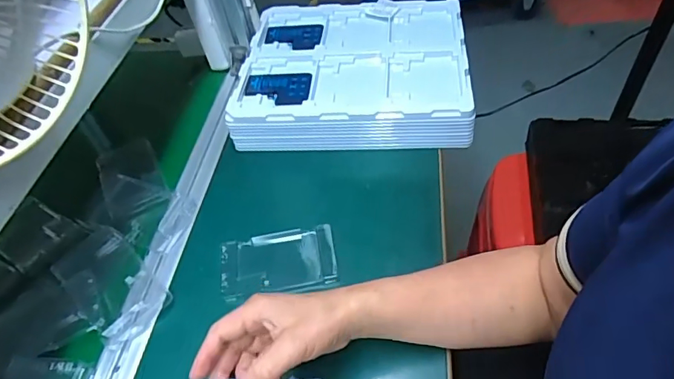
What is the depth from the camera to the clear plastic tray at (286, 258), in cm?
52.4
